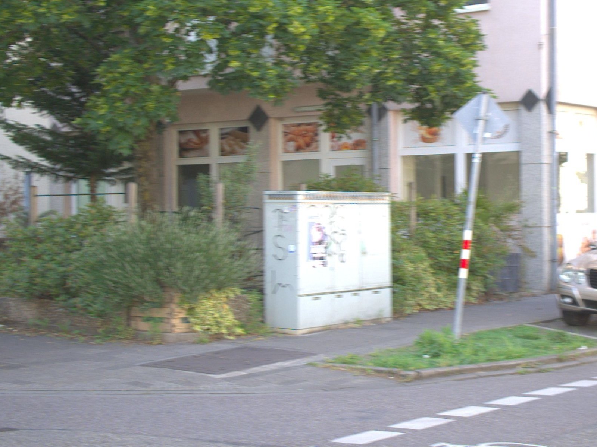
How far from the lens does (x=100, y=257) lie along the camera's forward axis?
14.6 m

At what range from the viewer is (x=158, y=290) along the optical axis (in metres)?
13.9

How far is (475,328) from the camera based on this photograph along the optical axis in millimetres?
15430

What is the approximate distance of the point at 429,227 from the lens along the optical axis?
1811 cm

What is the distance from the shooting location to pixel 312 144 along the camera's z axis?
24.4m

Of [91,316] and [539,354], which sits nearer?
[539,354]

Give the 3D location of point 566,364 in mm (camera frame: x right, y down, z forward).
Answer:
(2669, 1399, 12706)

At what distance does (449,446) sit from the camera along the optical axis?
8244mm

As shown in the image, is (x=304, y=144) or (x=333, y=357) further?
(x=304, y=144)

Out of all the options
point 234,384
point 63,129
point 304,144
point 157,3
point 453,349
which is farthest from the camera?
point 63,129

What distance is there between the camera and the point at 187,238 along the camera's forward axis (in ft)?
45.8

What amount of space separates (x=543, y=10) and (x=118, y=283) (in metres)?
10.0

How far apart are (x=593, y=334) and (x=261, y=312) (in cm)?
406

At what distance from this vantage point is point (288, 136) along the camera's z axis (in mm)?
24693

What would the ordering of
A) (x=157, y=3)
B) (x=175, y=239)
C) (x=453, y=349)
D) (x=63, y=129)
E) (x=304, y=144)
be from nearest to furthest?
1. (x=453, y=349)
2. (x=175, y=239)
3. (x=157, y=3)
4. (x=304, y=144)
5. (x=63, y=129)

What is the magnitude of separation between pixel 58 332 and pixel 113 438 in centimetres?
664

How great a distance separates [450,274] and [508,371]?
587cm

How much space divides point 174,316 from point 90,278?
44.0 inches

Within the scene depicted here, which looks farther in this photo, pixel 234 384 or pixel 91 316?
pixel 91 316

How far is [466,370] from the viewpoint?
11900 mm

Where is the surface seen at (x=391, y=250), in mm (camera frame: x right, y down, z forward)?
(1167, 342, 16050)

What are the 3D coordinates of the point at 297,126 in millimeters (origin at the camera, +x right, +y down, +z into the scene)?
(-13, -1866, 24587)

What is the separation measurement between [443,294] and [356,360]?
547cm
